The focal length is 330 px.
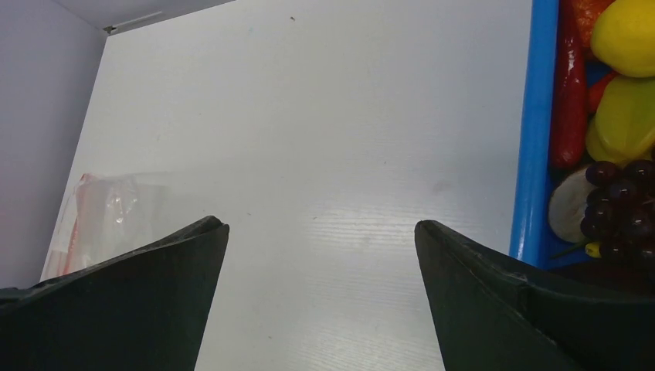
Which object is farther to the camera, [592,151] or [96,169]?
[96,169]

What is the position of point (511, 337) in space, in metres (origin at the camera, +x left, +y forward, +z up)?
(-0.042, 0.074, -0.034)

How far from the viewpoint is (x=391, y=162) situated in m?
0.417

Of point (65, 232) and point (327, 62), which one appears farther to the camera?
point (65, 232)

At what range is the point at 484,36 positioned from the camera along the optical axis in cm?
40.3

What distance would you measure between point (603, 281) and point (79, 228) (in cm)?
81.5

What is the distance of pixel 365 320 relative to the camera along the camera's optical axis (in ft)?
1.264

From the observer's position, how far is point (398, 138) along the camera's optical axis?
1.380 ft

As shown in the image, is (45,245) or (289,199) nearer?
(289,199)

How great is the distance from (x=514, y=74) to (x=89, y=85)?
34.95 inches

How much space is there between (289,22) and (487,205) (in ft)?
1.371

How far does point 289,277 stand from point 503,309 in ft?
1.262

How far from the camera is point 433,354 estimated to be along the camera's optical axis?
0.347 meters

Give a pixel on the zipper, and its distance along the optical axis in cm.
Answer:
[72, 241], 66.0 cm

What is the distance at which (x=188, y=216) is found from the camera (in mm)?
542

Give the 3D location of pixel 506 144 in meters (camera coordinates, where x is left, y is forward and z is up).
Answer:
(-0.200, 0.365, 0.044)

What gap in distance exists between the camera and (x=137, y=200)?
605mm

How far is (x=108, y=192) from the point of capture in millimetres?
646
